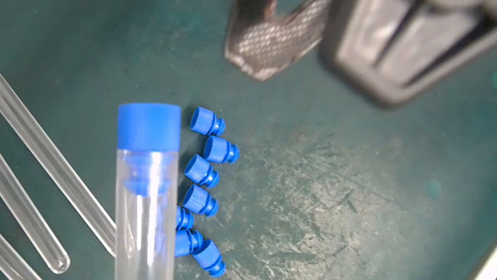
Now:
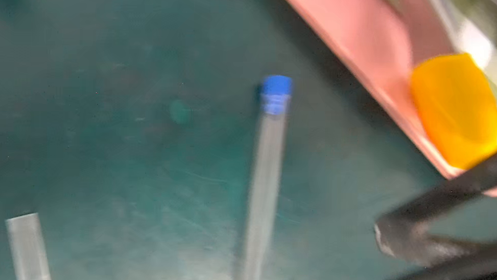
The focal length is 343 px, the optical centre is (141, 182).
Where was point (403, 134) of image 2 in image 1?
out of view
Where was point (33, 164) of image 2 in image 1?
out of view
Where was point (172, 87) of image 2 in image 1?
out of view
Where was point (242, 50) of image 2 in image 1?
out of view
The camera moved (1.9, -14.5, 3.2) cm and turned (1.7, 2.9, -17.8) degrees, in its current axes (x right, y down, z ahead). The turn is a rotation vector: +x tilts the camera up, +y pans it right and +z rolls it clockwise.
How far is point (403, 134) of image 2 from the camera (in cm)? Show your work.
Match in image 1: out of view, so can't triangulate
Estimated depth ≈ 22.6 cm
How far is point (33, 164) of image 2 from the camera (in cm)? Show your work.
Match in image 1: out of view, so can't triangulate
Estimated depth ≈ 20.5 cm
